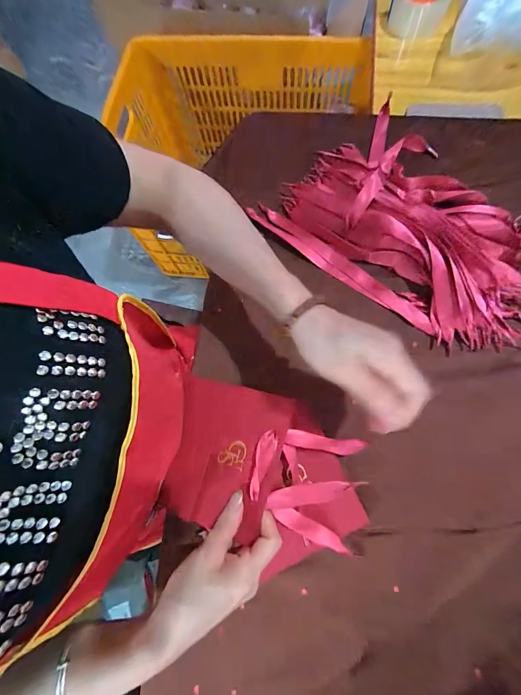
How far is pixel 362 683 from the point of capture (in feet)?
0.90

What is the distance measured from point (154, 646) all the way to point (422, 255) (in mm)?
454

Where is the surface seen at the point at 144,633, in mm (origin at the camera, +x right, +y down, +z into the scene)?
(-86, 213, 221)

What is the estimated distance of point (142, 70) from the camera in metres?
0.80

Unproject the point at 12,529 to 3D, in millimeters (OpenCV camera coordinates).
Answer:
(-123, 90, 148)

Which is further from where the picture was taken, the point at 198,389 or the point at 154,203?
the point at 198,389

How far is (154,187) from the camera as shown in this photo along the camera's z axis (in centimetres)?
27.2

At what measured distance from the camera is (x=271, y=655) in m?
0.30

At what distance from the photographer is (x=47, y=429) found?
0.16 m

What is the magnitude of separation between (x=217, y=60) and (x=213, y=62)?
1.2 centimetres

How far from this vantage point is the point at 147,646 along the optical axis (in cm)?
21.6

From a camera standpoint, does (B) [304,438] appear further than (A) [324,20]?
No

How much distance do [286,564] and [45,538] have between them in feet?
0.76

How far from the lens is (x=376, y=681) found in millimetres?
272

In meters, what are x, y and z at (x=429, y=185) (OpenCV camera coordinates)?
(0.236, -0.227, 0.387)

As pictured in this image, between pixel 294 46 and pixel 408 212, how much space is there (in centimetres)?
70.8

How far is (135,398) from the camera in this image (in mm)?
200

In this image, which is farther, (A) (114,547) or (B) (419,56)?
(B) (419,56)

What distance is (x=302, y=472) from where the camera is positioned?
1.029 ft

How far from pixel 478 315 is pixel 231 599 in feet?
1.26

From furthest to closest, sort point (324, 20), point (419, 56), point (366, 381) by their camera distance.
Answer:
point (324, 20)
point (419, 56)
point (366, 381)

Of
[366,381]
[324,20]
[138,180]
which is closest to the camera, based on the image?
[366,381]

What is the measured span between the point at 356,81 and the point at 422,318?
784 millimetres
